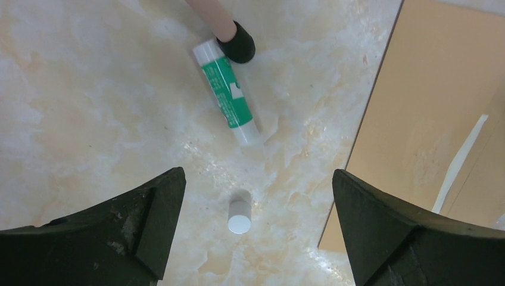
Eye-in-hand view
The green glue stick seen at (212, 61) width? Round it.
approx. 2 centimeters

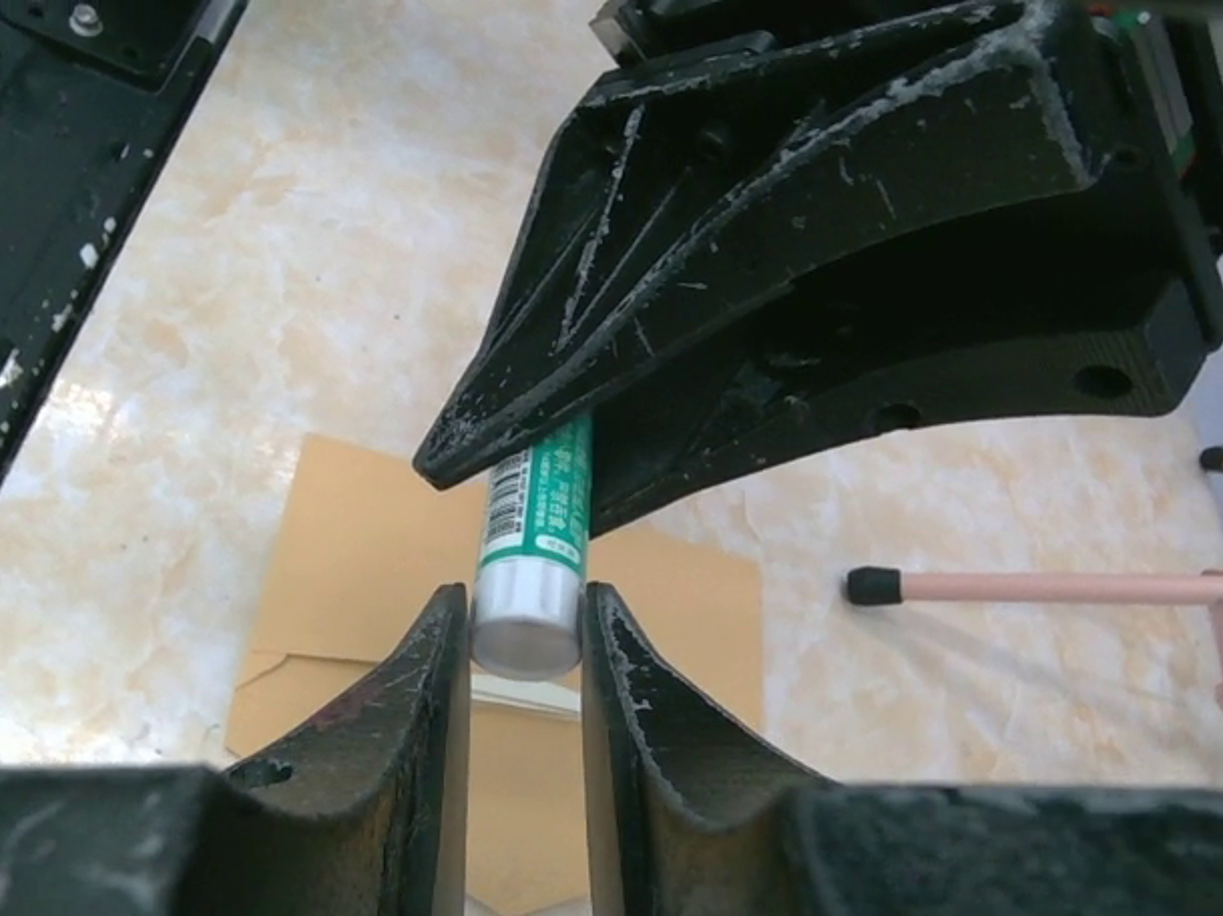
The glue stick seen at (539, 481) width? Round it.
approx. 2 centimeters

